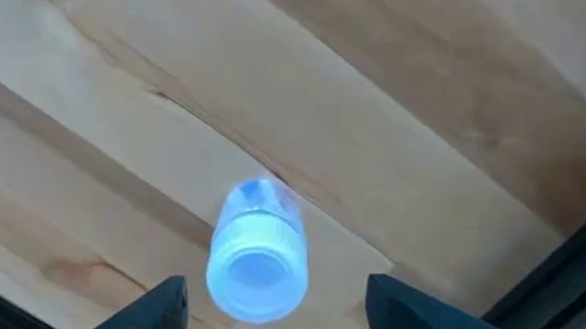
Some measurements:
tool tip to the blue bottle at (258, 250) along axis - 3 cm
